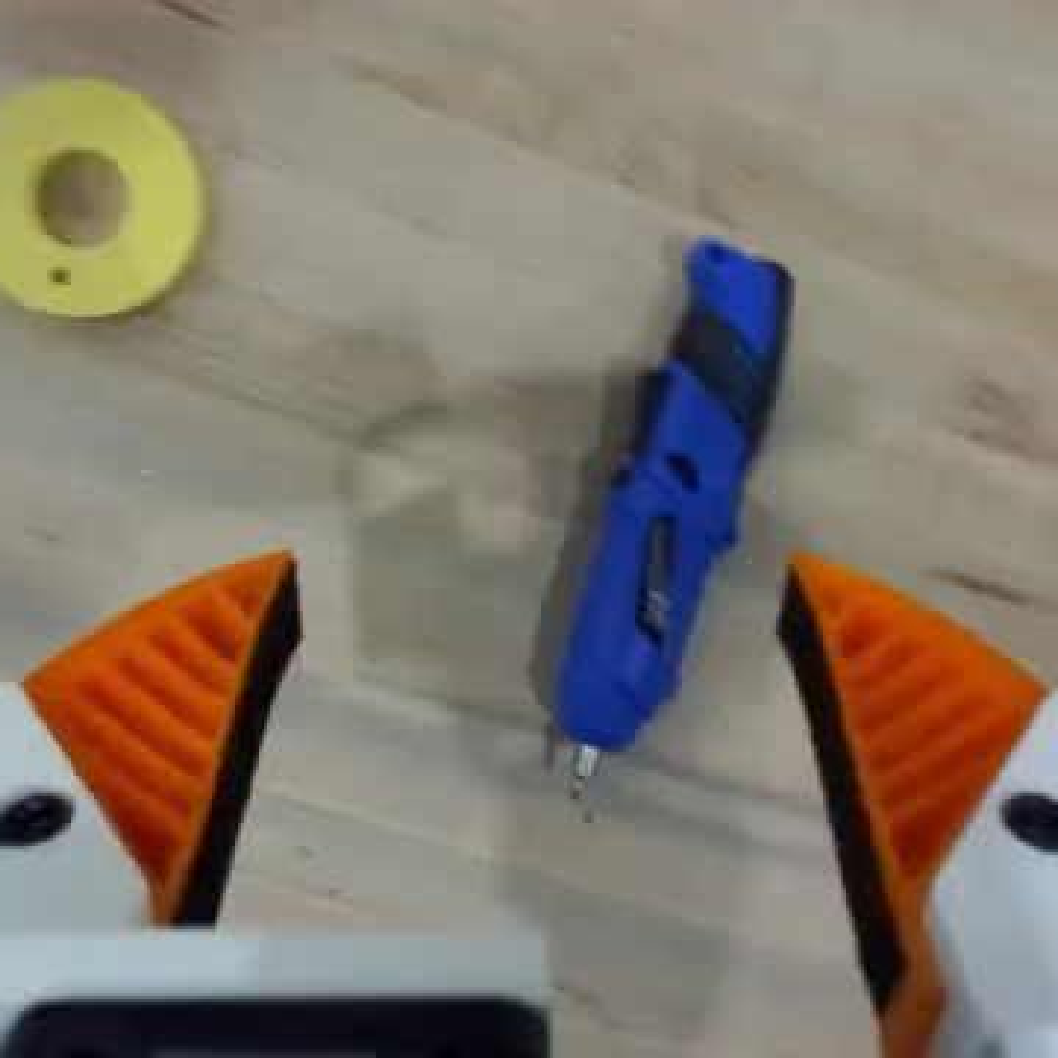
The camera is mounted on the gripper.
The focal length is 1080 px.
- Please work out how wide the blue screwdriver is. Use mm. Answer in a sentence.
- The physical width of the blue screwdriver comes out to 49 millimetres.
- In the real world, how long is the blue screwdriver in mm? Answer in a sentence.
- The true length of the blue screwdriver, not its pixel size, is 196 millimetres.
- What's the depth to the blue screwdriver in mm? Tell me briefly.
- The scene depth at the blue screwdriver is 406 millimetres.
